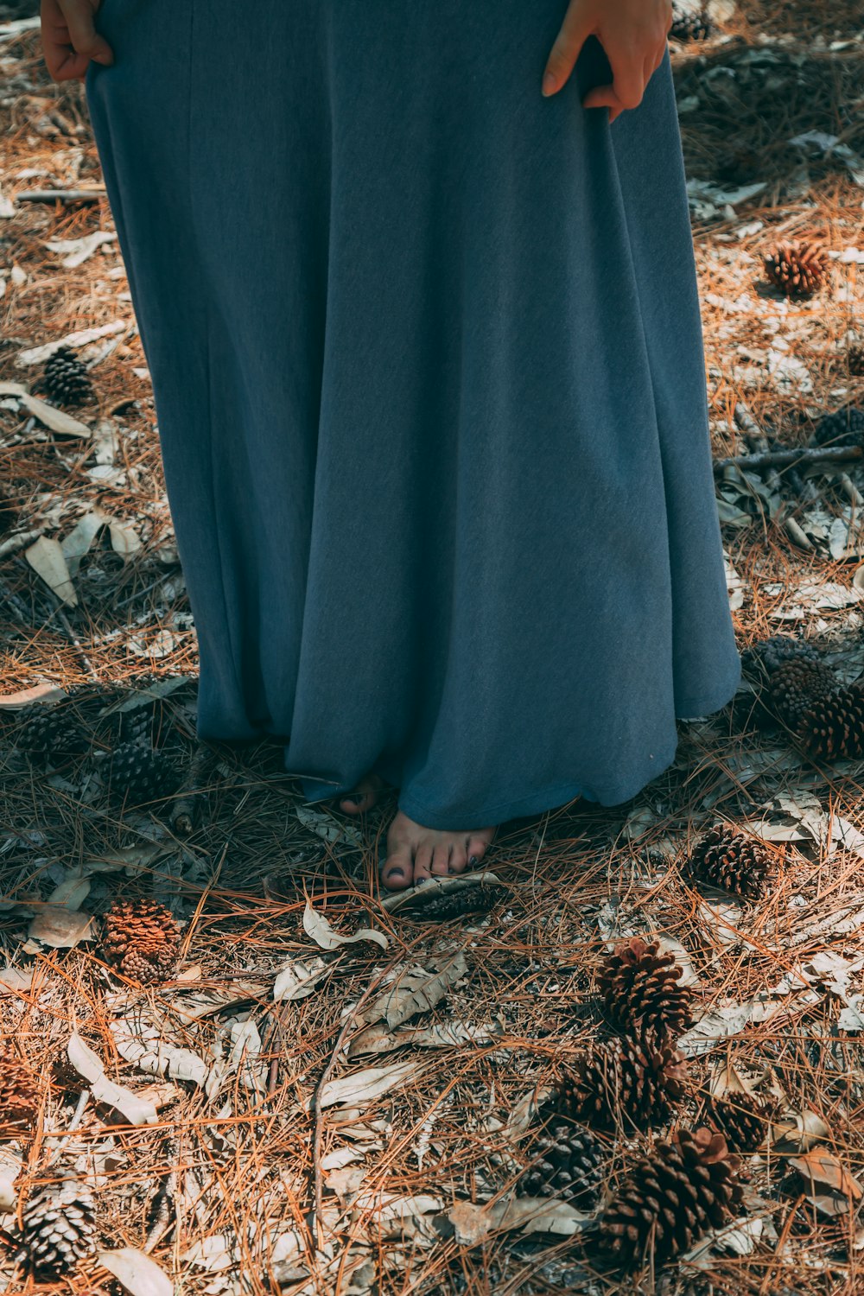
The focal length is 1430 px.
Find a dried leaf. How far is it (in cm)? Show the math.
Position in the image: (513, 1218)
Edge pixels: (449, 1221), (589, 1216)
Size in the image = sqrt((589 - 449)^2 + (1221 - 1216)^2) = 140 px
Actual size ≈ 7.9 cm
Depth = focal length * actual size / size in the image = 1430 * 7.9 / 140 = 80.7 cm
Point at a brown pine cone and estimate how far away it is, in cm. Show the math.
Position in the image: (671, 1199)
Edge pixels: (605, 1256), (727, 1148)
Size in the image = sqrt((727 - 605)^2 + (1256 - 1148)^2) = 163 px
Actual size ≈ 9.0 cm
Depth = focal length * actual size / size in the image = 1430 * 9.0 / 163 = 79.0 cm
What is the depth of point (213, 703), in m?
1.076
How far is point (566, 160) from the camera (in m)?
0.792
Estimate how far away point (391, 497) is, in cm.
90.5
